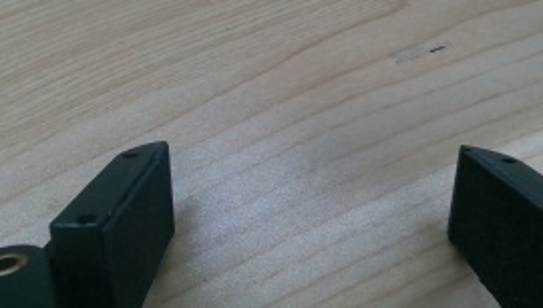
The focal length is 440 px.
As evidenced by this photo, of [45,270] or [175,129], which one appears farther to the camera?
[175,129]

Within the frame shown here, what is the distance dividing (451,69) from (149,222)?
99 millimetres

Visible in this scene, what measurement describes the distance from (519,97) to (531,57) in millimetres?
17

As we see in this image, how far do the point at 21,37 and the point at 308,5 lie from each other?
9.2 cm

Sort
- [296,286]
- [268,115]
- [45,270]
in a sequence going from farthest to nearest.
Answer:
1. [268,115]
2. [296,286]
3. [45,270]

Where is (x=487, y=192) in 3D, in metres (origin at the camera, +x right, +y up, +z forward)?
(0.039, -0.007, 0.078)

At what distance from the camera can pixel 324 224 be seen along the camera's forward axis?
0.108 m

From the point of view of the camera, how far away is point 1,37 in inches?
5.32

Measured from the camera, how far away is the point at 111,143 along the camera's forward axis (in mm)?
118

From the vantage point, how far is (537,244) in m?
0.066

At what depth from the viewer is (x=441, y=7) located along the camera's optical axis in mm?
144

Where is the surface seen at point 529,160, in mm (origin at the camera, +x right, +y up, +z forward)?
(69, -2, 117)

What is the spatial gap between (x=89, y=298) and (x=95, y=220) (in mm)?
12

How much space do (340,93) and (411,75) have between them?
23 millimetres

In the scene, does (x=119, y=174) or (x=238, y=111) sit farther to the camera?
(x=238, y=111)

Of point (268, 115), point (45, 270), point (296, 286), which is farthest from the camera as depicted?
point (268, 115)

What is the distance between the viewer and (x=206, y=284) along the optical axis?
3.97 inches

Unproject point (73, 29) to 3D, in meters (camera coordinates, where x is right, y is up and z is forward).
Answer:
(-0.063, 0.039, 0.137)

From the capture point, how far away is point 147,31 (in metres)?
0.137

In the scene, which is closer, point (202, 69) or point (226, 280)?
point (226, 280)

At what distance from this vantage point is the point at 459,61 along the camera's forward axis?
0.435 feet

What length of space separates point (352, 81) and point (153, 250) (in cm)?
7.6

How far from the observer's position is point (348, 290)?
0.329ft
